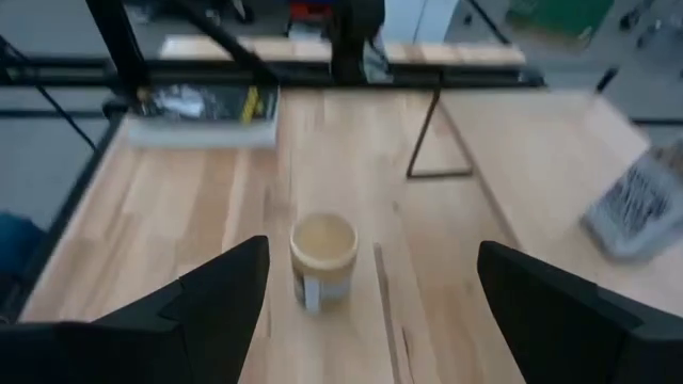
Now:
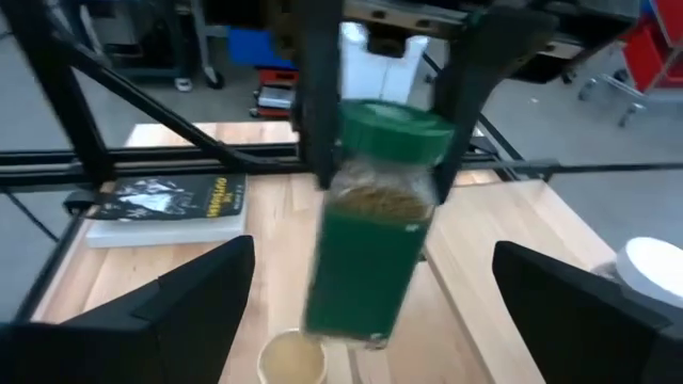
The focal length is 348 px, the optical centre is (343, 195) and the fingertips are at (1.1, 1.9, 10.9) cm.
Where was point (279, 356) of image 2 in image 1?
[309, 230]
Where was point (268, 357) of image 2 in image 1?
[300, 233]
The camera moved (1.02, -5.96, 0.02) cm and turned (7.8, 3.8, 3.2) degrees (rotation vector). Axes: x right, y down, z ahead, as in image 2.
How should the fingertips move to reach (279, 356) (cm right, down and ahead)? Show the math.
Match in image 1: (309, 230)
Lens distortion: small
With the camera's turn undone = (309, 230) rotated by (-7.8, -3.8, -3.2) degrees = (288, 282)
Shift in y = 282 - 356 = -74 px
Pixels from centre = 282 - 195 = 87 px
Depth = (focal length × move down - pixels from centre × move ahead) / shift = (348 × (-5.96) - 87 × 0.02) / (-74) = (-2074.08 - 1.74) / (-74) = -2075.82 / (-74) = 28.1 cm
Right of the camera ≈ -5.2 cm
Down from the camera ≈ 13.1 cm
From the fingertips = (right, down, depth) - fingertips = (-5.2, 13.1, 28.1) - (1.1, 1.9, 10.9) = (-6.3, 11.2, 17.2) cm
Between the fingers? no
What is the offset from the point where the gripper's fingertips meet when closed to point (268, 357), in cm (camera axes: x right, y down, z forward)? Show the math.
Match in image 1: (300, 233)
Lens distortion: small
With the camera's turn undone = (300, 233) rotated by (-7.8, -3.8, -3.2) degrees = (279, 286)
Shift in y = 286 - 357 = -71 px
Pixels from centre = 286 - 195 = 91 px
Depth = (focal length × move down - pixels from centre × move ahead) / shift = (348 × (-5.96) - 91 × 0.02) / (-71) = (-2074.08 - 1.82) / (-71) = -2075.9 / (-71) = 29.2 cm
Right of the camera ≈ -6.4 cm
Down from the camera ≈ 13.7 cm
From the fingertips = (right, down, depth) - fingertips = (-6.4, 13.7, 29.2) - (1.1, 1.9, 10.9) = (-7.5, 11.8, 18.3) cm
Between the fingers? no
